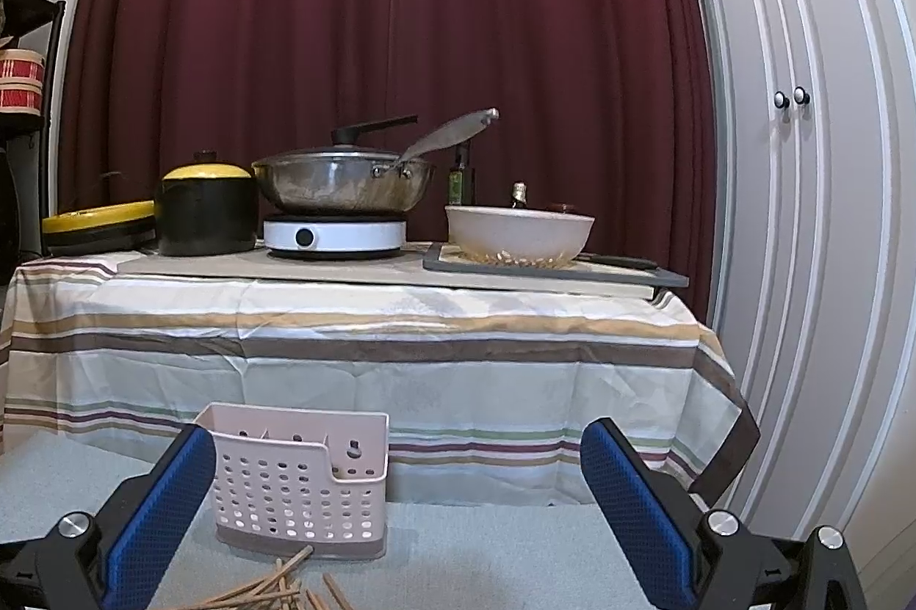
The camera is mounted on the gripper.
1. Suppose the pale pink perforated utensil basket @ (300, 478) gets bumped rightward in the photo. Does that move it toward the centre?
yes
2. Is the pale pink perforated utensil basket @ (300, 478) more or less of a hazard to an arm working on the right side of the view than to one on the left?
less
